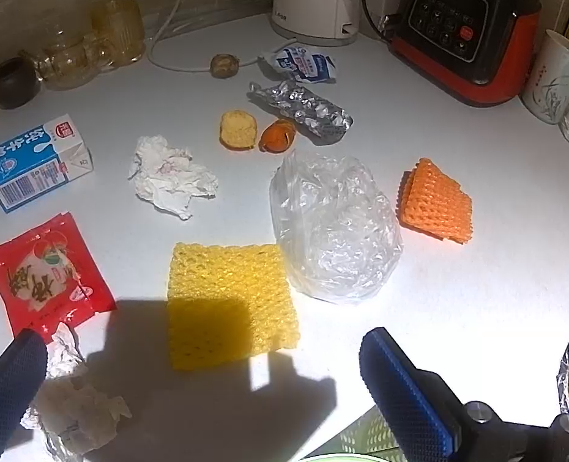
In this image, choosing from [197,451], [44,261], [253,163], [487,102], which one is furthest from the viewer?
[487,102]

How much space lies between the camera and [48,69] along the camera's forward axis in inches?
16.24

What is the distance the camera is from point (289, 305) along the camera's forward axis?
26.9 cm

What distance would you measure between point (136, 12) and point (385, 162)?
0.392m

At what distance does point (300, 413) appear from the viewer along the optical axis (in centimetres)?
23.3

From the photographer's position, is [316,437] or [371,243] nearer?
[316,437]

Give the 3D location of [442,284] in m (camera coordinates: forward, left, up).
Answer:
(0.307, -0.140, -0.046)

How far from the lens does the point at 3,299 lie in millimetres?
240

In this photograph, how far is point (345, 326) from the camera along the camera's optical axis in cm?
27.6

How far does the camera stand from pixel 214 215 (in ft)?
1.066

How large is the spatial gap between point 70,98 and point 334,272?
0.410 meters

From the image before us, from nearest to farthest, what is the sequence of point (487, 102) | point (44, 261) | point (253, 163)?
point (44, 261) → point (253, 163) → point (487, 102)

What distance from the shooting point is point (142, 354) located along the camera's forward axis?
243mm

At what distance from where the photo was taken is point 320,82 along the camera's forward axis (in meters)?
0.476

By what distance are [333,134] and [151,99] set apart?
0.226m

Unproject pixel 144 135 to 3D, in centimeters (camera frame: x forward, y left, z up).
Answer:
(38.4, 15.1, 10.6)

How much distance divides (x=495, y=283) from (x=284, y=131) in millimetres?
253

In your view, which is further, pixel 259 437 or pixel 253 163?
pixel 253 163

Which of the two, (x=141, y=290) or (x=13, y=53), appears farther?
(x=13, y=53)

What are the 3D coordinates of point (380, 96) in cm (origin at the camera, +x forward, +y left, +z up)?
(47.2, -13.4, 17.6)

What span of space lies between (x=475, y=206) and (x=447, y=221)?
0.247 feet

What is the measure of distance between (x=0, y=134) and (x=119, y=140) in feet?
0.605

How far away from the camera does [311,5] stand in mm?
495
